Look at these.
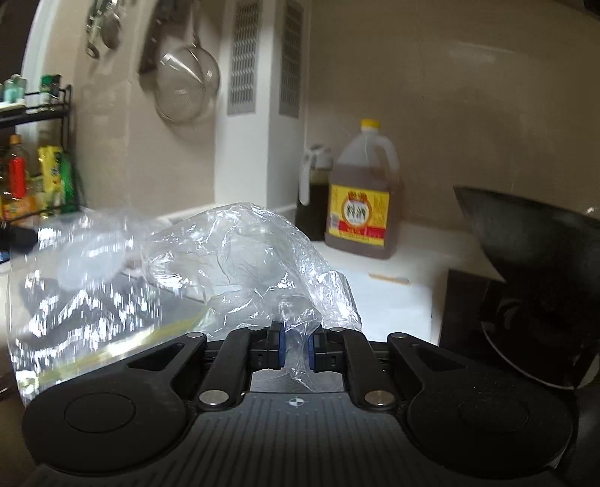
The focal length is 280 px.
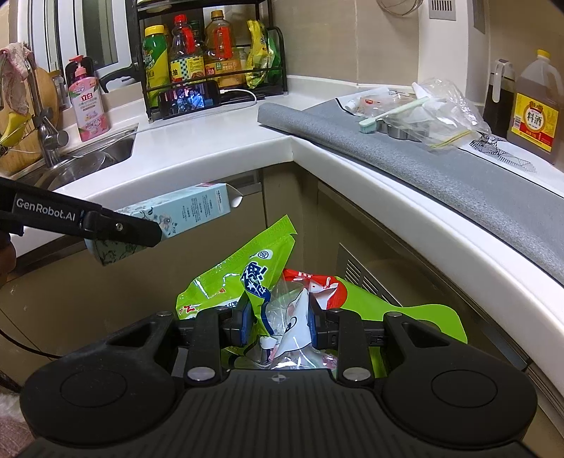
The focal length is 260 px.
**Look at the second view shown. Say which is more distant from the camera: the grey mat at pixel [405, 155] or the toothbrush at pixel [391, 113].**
toothbrush

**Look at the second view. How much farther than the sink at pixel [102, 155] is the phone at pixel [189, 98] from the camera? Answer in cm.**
12.0

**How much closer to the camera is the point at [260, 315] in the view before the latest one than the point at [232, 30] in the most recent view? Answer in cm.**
42.1

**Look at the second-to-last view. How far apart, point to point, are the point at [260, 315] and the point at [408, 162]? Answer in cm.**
51.4

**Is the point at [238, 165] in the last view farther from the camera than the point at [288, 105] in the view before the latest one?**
nope

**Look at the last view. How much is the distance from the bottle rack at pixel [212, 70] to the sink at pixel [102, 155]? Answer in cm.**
36.6

